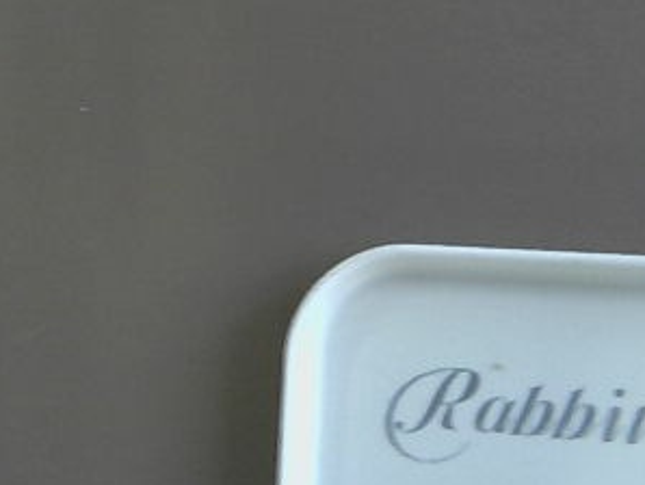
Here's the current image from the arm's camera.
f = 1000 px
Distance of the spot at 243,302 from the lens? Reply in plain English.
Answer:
About 12 inches from the camera.
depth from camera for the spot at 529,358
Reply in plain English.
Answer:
Roughly 12 inches from the viewpoint.
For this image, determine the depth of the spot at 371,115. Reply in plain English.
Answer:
Approximately 12 inches.
